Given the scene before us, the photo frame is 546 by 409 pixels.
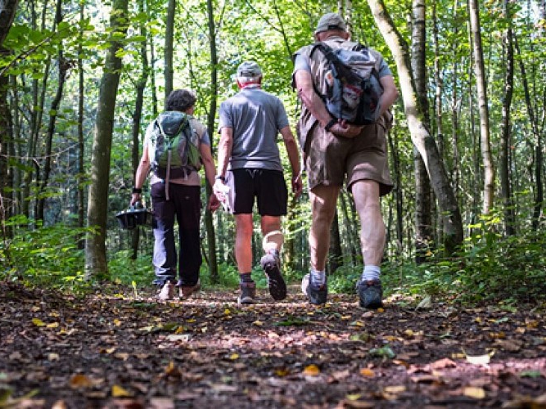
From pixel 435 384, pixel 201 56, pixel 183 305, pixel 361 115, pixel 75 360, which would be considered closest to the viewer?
pixel 435 384

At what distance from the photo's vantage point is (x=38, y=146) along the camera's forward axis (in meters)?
23.7

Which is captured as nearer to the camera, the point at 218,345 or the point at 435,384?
the point at 435,384

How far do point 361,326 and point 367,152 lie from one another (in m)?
1.62

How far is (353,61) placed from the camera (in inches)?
178

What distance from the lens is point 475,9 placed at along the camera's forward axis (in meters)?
9.01

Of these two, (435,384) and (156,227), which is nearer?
(435,384)

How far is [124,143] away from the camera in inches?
876

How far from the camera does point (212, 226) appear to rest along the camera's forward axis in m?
14.8

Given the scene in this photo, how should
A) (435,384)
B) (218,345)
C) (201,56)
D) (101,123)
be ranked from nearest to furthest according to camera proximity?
(435,384) → (218,345) → (101,123) → (201,56)

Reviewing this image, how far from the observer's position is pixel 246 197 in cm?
573

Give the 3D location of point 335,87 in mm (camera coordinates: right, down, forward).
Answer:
(513, -963, 4486)

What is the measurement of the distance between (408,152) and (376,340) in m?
20.4

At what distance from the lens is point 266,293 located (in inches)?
375

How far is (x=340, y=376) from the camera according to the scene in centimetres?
234

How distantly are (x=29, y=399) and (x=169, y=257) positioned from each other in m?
4.56

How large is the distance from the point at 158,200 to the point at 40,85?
12.1m

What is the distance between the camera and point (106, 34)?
4976 mm

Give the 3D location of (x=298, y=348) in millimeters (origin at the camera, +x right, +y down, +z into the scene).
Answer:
(139, 790, 2973)

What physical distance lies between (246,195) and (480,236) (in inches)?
91.7

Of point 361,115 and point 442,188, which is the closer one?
point 361,115

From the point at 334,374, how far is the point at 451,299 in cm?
270

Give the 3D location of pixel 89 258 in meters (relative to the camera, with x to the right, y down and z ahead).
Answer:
(-2.81, 0.82, 8.31)
